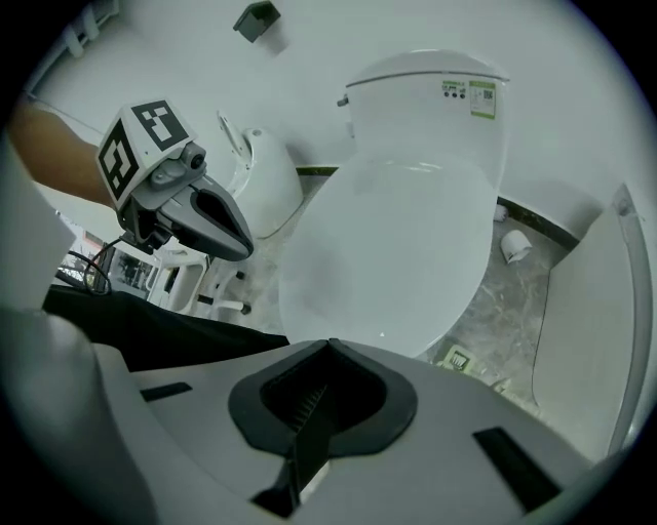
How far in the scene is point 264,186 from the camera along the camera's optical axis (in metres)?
0.82

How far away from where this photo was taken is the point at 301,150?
100.6cm

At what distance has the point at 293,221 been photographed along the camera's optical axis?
1082 millimetres

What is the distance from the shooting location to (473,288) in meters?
0.16

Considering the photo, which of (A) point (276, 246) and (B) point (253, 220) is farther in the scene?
(A) point (276, 246)

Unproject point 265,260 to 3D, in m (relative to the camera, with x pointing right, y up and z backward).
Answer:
(-0.460, 0.033, -1.052)

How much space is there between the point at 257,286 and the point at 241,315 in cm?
22.9

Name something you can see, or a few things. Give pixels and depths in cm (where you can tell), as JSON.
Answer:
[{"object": "paper roll", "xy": [514, 247]}, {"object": "white toilet", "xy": [410, 237]}, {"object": "small green-printed card", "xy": [458, 358], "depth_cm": 35.5}]

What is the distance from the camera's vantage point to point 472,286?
0.16 meters

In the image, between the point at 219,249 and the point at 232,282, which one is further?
the point at 232,282

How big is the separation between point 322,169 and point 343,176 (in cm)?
94.8

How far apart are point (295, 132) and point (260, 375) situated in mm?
1266

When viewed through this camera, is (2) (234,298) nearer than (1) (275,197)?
No

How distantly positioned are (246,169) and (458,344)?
4.960 feet

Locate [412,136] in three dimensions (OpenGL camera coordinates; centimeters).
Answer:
(19.3, 30.4, -27.8)

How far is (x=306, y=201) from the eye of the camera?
1111 mm

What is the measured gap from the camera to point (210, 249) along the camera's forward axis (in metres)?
0.14

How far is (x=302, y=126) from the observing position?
2.558 feet
